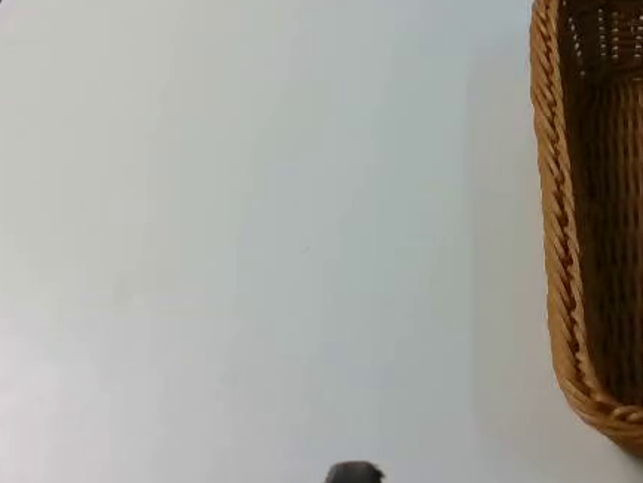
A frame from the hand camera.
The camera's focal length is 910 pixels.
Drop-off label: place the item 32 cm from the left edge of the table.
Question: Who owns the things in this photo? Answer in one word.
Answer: Unknown

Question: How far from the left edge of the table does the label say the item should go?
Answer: 32 cm

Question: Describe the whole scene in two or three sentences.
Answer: A brown woven basket is partly in view along the right side, resting on a plain, pale surface. Most of the surface is bare. A small, dark, blurry shape pokes in at the bottom edge.

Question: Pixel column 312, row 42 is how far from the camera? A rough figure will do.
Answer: ~626 mm

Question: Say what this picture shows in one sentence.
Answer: It shows a mostly empty pale surface with part of a brown wicker basket at the right.

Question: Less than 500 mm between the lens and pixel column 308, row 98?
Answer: no

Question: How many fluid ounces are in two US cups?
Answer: 16 fluid ounces

